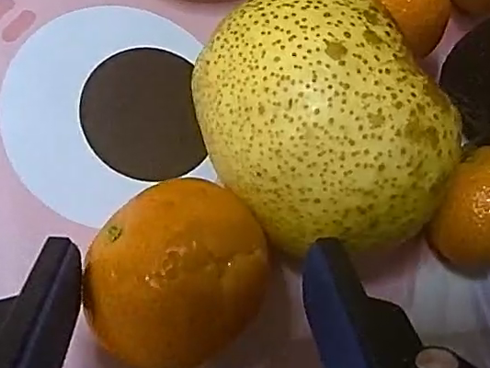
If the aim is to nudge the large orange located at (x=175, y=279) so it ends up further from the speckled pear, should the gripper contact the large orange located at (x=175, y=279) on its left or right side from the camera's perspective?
right
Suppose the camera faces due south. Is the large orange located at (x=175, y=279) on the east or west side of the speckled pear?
east
